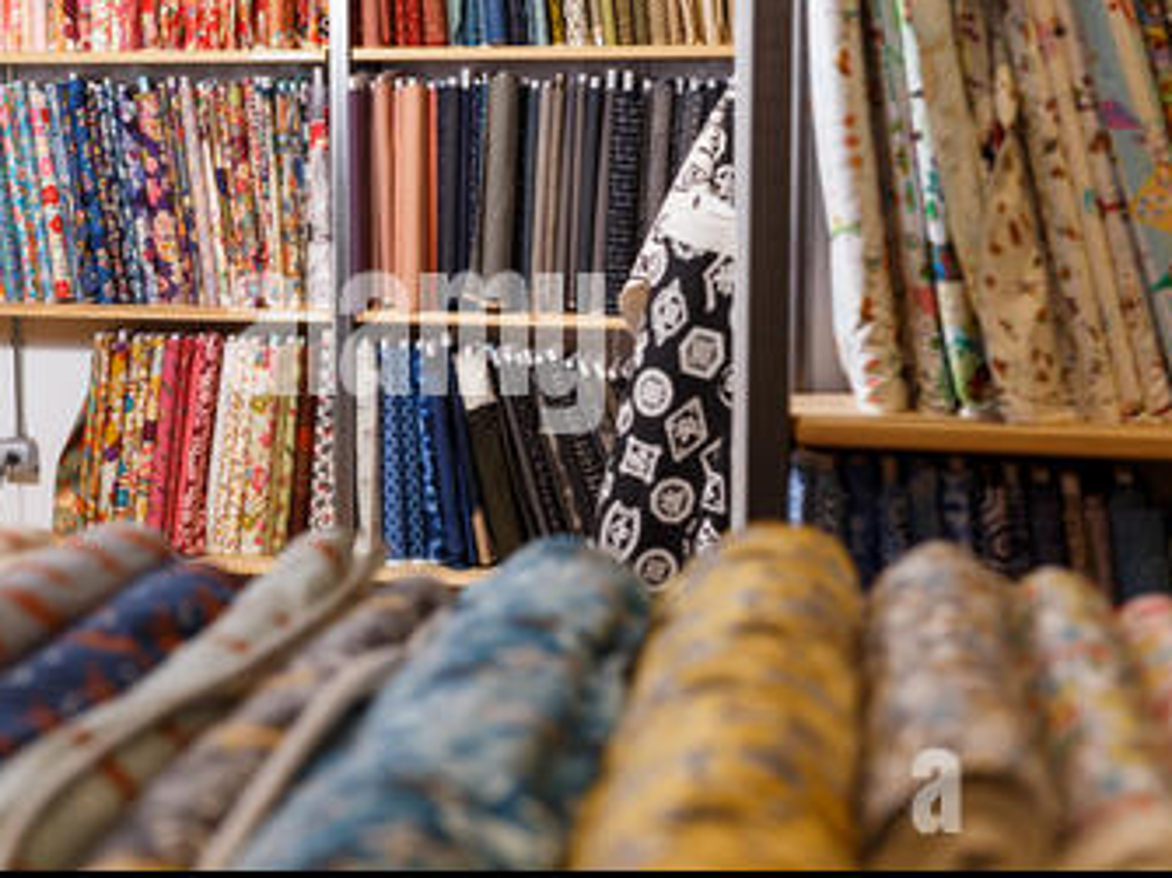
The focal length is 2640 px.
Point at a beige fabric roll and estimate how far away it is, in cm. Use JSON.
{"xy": [949, 718], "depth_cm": 230.5}
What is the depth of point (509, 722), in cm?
230.2
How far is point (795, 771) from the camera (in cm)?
223.9
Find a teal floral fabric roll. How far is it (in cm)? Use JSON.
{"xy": [477, 732], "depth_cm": 228.6}
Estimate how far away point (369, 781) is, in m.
2.227
